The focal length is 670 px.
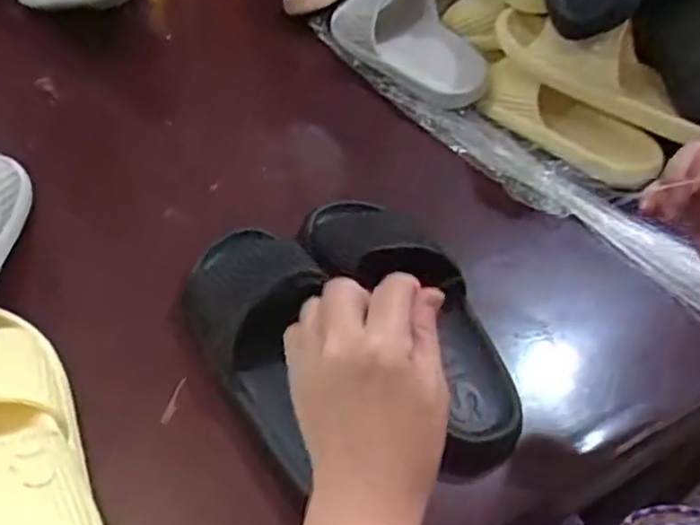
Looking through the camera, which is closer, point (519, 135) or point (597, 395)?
point (597, 395)

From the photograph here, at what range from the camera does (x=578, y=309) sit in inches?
24.06

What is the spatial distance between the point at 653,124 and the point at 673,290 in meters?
0.181

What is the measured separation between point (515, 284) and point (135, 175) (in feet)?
1.642

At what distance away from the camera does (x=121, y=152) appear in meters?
0.823

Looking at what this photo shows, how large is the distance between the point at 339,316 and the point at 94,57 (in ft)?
2.106

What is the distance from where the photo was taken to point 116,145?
818mm

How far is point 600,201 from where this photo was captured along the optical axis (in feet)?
2.175

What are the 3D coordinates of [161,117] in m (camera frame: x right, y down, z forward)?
(-0.235, -0.181, 0.837)

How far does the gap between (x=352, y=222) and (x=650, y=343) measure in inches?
11.31

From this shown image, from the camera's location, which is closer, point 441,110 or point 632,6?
point 632,6

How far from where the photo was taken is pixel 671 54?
75.0cm

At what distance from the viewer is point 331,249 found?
1.900ft

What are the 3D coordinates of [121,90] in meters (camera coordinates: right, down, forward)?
(-0.285, -0.215, 0.838)

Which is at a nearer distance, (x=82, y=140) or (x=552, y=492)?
(x=552, y=492)

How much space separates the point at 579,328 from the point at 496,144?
223mm

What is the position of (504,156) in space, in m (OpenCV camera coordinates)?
(0.164, -0.112, 0.709)

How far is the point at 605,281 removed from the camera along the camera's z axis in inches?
24.26

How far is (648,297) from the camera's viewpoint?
23.80 inches

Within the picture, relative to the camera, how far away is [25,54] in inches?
33.27

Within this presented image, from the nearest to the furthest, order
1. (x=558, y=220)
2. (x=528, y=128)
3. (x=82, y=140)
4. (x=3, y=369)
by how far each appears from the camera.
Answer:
(x=3, y=369), (x=558, y=220), (x=528, y=128), (x=82, y=140)

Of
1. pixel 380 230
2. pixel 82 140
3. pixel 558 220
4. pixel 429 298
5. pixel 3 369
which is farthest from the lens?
pixel 82 140

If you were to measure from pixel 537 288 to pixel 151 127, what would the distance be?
1.608 feet
